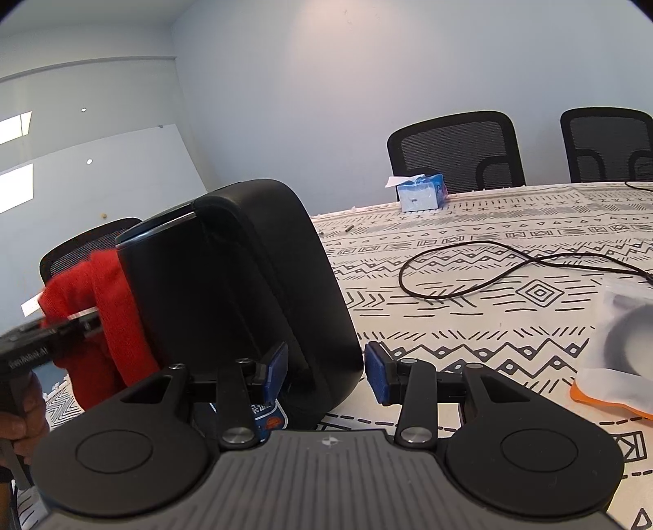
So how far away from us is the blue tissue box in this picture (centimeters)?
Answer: 71.2 cm
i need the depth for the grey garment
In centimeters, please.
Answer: grey garment not visible
